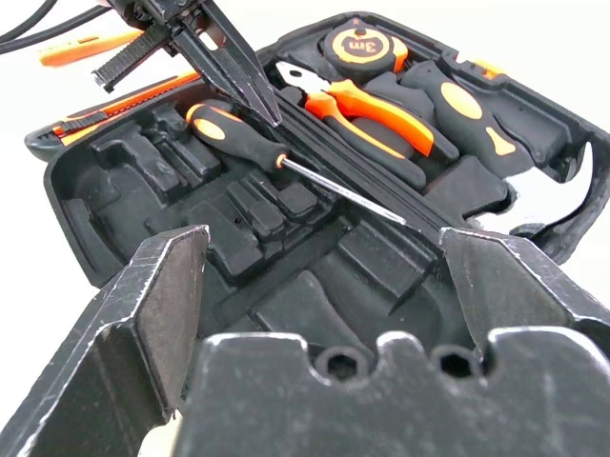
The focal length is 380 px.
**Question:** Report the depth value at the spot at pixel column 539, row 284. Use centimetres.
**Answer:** Roughly 6.6 cm from the viewpoint.

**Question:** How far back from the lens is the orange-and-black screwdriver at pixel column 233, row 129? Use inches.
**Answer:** 9.6 in.

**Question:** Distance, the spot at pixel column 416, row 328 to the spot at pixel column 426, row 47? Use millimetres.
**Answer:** Close to 224 mm.

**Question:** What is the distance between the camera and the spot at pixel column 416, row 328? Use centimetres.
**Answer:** Looks like 18.1 cm.

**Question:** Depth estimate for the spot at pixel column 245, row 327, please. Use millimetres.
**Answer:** Roughly 180 mm from the viewpoint.

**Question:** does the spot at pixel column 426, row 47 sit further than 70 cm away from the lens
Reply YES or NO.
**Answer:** NO

